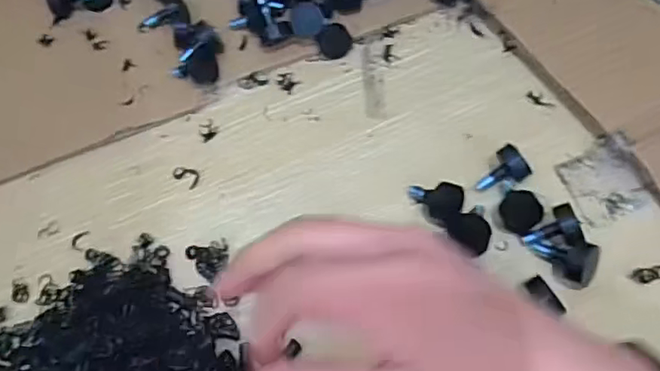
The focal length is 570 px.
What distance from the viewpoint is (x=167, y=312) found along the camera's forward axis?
32.0cm

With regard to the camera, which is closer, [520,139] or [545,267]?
[545,267]

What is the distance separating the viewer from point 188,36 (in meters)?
0.42

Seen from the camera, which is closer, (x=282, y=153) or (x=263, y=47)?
(x=282, y=153)

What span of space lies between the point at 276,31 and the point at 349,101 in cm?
7.4

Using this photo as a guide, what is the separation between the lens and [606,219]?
13.87 inches

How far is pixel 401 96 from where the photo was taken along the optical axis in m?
0.41

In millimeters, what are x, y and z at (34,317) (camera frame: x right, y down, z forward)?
(-174, 77, 335)

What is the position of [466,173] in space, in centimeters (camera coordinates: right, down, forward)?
(9.0, -0.8, 37.4)

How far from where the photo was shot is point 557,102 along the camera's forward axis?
398 millimetres

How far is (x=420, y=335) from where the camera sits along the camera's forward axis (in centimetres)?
19.5

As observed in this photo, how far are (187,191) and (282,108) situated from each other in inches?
3.58

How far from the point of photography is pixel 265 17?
16.44 inches

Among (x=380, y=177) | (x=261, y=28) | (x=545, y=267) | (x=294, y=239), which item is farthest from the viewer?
(x=261, y=28)

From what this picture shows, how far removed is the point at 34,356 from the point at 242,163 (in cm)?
16.8

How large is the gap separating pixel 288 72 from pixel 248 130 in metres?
0.06

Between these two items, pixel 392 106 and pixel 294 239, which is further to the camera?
pixel 392 106

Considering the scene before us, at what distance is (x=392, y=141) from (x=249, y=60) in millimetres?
130

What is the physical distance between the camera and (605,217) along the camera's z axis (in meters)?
0.35

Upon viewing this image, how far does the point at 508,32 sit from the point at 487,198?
140 millimetres

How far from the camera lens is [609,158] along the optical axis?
0.37 metres

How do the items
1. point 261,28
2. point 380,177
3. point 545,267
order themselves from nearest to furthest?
point 545,267 → point 380,177 → point 261,28

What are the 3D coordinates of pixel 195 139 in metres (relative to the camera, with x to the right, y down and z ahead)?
(-0.094, -0.032, 0.399)
